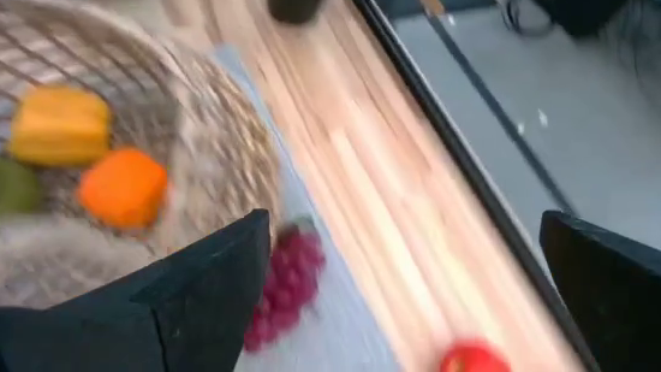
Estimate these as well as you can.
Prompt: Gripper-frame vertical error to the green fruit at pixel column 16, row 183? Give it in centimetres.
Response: down: 8.5 centimetres

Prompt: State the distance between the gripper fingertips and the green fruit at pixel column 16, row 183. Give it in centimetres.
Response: 40.1 centimetres

